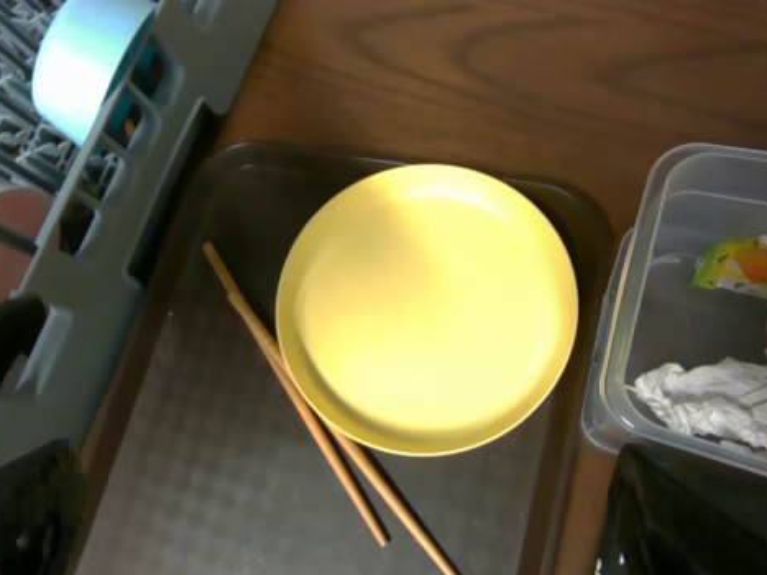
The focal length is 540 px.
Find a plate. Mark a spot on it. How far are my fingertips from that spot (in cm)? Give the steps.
Where the fingertips would meet: at (338, 489), depth ~ 9.5 cm
Plate: at (427, 298), depth ~ 34.9 cm
Forward = object depth - fingertip depth = 34.9 - 9.5 = 25.4 cm
Right of the fingertips ~ 5.7 cm
Down from the fingertips ~ -3.2 cm
Distance = sqrt(forward**2 + right**2 + down**2) = sqrt(25.4**2 + 5.7**2 + (-3.2)**2) = 26.2 cm
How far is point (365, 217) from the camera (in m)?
0.367
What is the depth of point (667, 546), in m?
0.076
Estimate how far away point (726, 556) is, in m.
0.064
